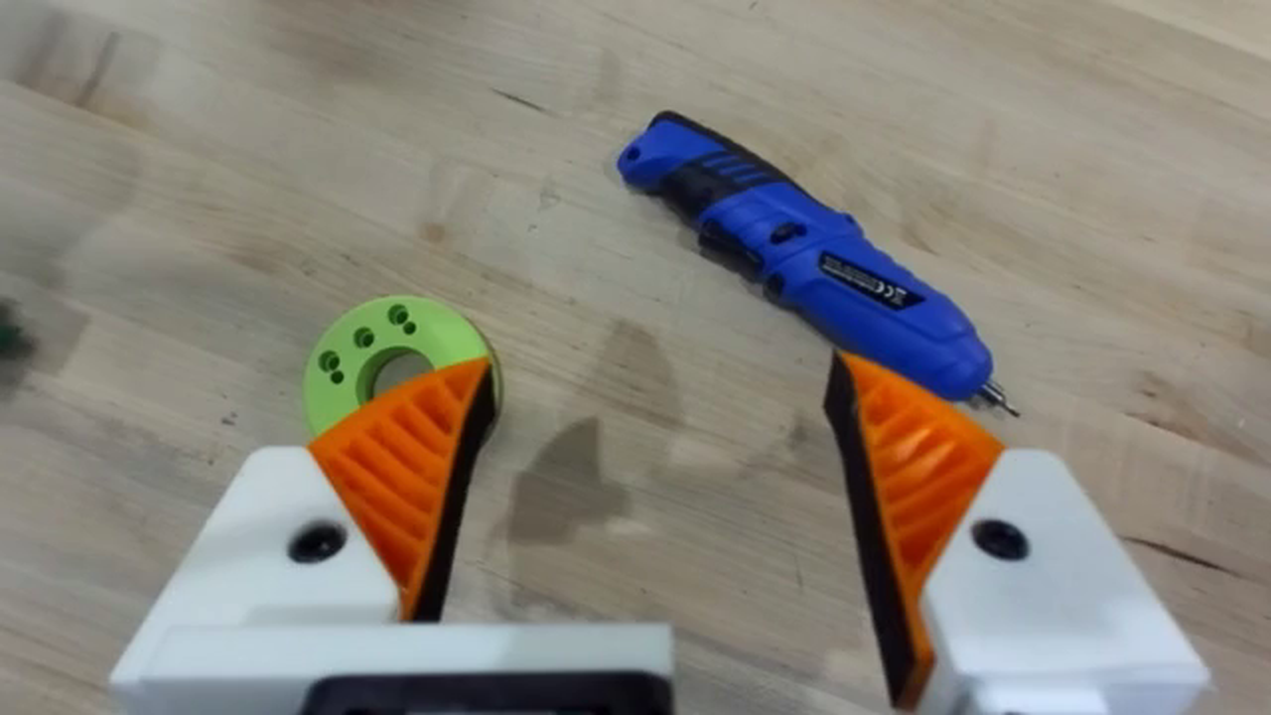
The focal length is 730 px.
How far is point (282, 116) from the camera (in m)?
0.35
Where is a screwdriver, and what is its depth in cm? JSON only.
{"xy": [807, 251], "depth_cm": 29.6}
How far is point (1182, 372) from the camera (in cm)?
33.0
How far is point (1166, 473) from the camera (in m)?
0.32
